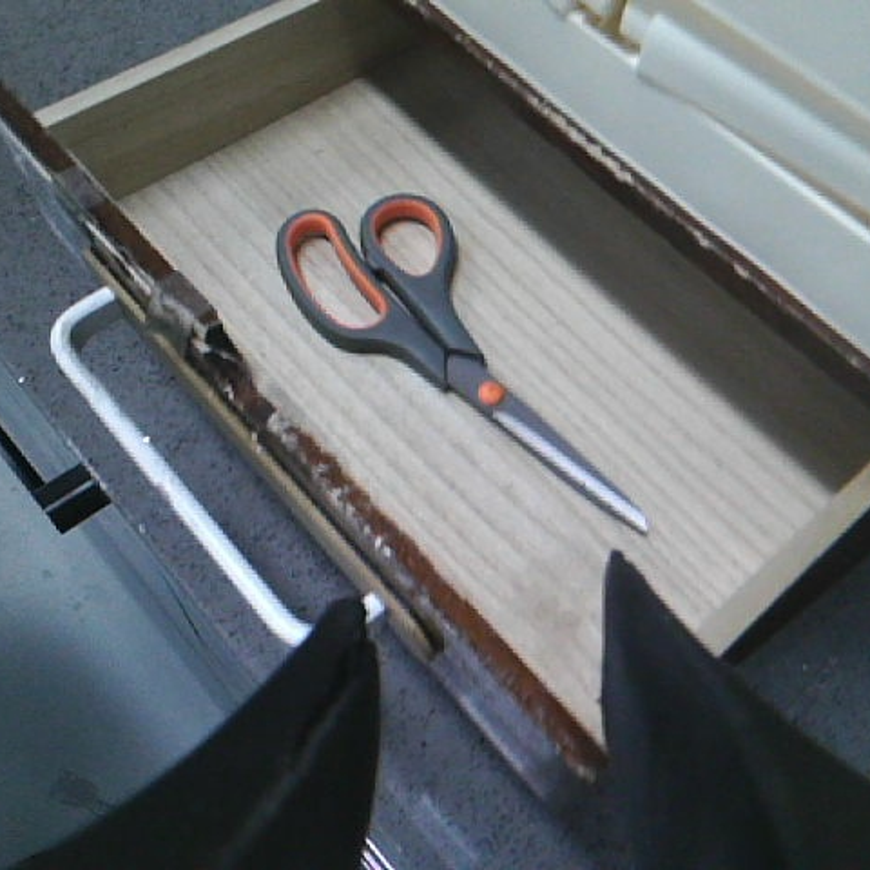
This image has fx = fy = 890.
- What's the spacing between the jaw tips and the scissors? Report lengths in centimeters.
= 25.4
